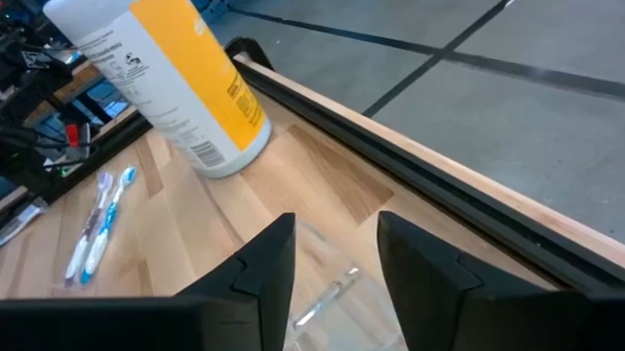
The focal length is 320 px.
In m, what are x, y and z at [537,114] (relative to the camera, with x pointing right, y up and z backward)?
(0.896, 0.245, -1.285)

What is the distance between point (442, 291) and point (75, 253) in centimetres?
45.2

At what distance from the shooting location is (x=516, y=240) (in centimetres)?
18.5

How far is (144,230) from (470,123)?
1379 mm

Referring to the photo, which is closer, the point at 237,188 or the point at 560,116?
the point at 237,188

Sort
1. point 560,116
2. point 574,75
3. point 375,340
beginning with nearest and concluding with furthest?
point 375,340 < point 560,116 < point 574,75

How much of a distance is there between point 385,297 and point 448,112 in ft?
4.782

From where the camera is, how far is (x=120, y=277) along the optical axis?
33.8cm

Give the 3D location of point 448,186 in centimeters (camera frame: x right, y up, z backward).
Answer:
(9.5, -0.8, -22.8)

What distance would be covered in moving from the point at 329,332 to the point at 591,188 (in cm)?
119.9

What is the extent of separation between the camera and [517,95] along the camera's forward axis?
139.1 centimetres

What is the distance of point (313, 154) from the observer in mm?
336

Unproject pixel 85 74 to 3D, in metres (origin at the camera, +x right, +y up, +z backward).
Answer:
(-0.938, 0.419, -1.327)

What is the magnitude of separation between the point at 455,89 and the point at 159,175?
150.0cm

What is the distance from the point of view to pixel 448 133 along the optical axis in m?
1.412

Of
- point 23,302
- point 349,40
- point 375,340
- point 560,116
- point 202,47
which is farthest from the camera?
point 349,40

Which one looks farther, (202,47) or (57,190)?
(57,190)

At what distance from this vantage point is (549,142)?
1189mm

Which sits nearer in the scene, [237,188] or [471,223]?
[471,223]

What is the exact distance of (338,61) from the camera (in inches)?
87.77

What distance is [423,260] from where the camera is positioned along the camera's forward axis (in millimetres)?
77

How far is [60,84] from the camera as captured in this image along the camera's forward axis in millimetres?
669

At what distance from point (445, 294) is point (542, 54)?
1.845 meters
